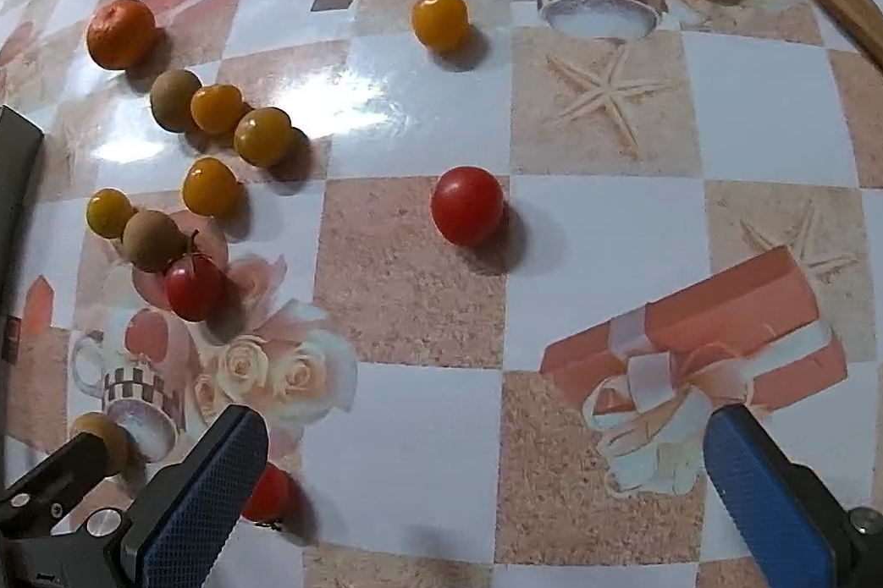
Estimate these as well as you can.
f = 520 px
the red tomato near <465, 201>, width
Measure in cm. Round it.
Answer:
2
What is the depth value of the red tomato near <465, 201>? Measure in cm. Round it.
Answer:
15
